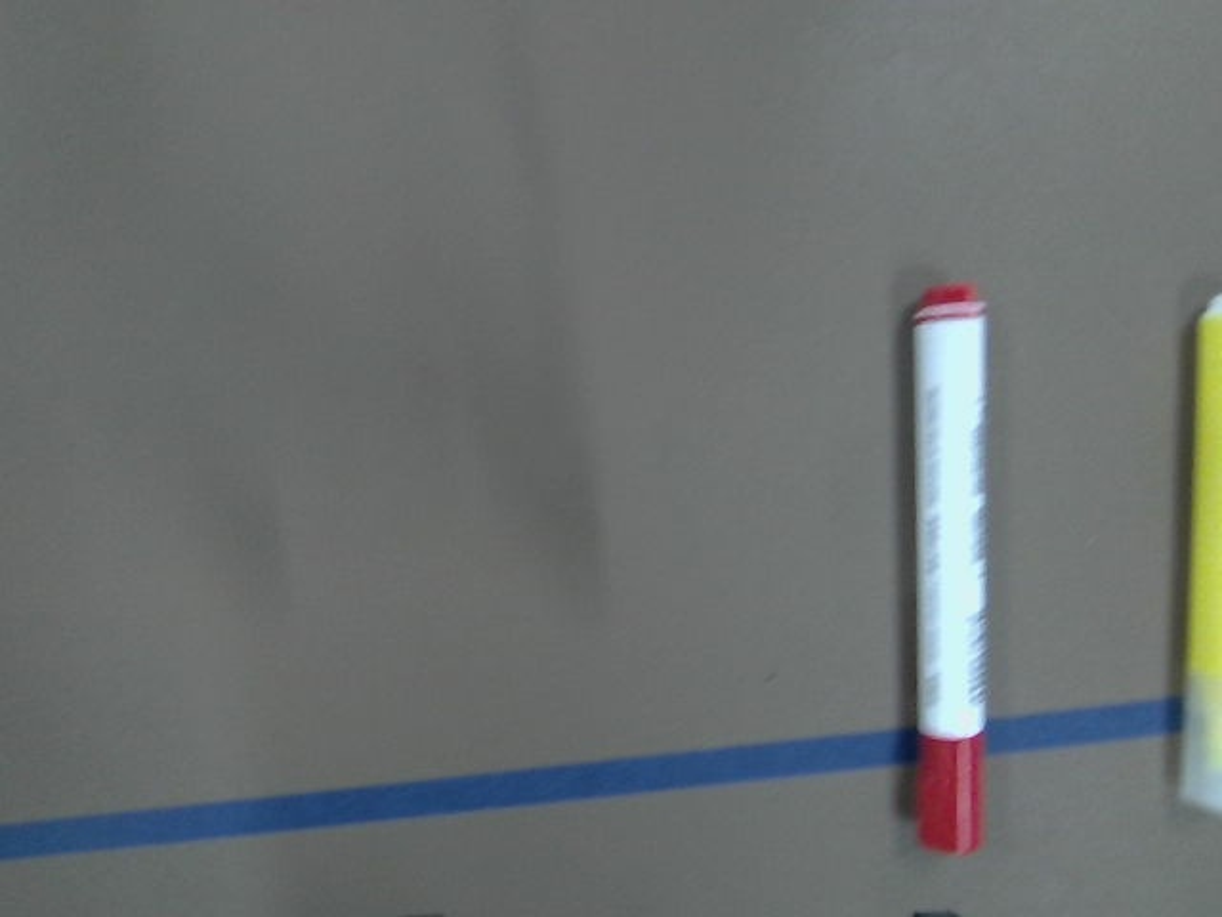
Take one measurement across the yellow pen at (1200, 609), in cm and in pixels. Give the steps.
Physical span ≈ 12.8 cm
Edge pixels: (1200, 319), (1200, 805)
Apparent span = 805 - 319 = 486 px
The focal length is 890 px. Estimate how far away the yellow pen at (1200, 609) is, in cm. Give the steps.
Depth = focal length · physical span / apparent span = 890 · 12.8 / 486 = 23.4 cm
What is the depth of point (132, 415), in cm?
22.9
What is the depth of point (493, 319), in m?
0.23
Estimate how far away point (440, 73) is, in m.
0.22
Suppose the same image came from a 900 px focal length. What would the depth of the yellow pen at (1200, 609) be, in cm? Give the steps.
Depth = focal length · physical span / apparent span = 900 · 12.8 / 486 = 23.7 cm
